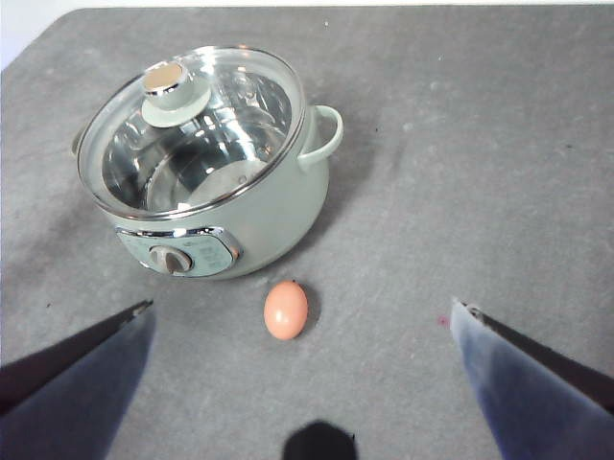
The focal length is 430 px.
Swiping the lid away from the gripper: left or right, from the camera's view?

Left.

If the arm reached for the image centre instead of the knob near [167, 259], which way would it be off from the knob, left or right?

Right.

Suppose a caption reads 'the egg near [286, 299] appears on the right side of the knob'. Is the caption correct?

Yes.

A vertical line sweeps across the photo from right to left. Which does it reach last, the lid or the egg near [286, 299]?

The lid.

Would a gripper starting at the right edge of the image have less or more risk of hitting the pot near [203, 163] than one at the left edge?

Less.

